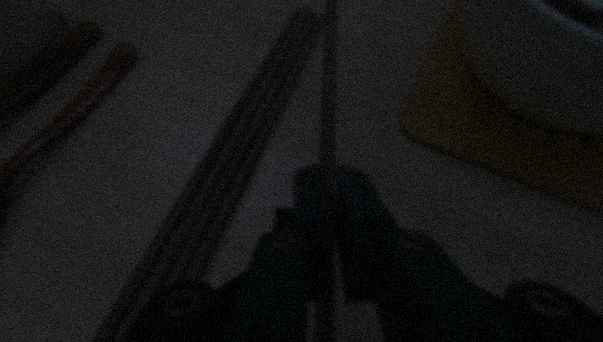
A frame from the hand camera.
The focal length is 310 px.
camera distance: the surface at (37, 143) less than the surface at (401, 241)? no
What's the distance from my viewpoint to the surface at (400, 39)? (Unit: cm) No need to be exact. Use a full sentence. The camera depth at the surface at (400, 39) is 19 centimeters.
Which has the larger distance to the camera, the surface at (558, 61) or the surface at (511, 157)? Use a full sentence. Of the surface at (558, 61) and the surface at (511, 157), the one sitting further away is the surface at (511, 157).
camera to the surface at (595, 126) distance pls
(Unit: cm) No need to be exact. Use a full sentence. In this image, the depth of the surface at (595, 126) is roughly 12 centimeters.
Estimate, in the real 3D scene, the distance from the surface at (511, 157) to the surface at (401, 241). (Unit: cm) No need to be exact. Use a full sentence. Measured in 3D, the distance from the surface at (511, 157) to the surface at (401, 241) is 11 centimeters.
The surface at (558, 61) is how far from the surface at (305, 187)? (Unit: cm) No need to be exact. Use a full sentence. distance from the surface at (305, 187) to the surface at (558, 61) is roughly 9 centimeters
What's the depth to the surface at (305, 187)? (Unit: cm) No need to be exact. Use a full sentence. The estimated depth of the surface at (305, 187) from the camera is 9 centimeters.
